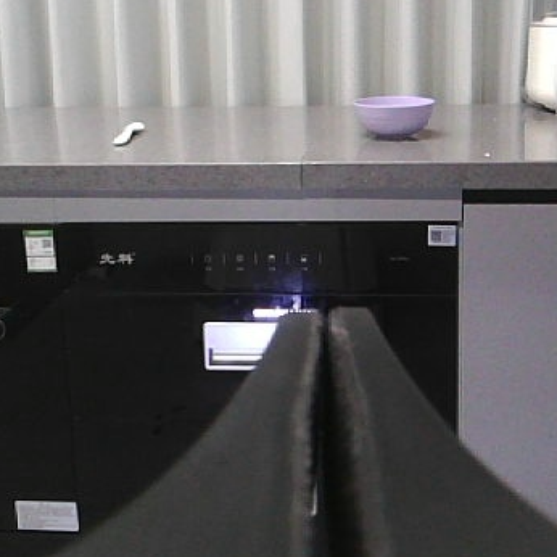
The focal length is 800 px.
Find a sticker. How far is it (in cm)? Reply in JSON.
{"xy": [41, 248], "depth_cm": 117.9}
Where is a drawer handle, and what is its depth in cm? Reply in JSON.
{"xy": [237, 343], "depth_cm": 119.1}
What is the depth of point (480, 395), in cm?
117.8
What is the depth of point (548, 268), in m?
1.13
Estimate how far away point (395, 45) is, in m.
1.72
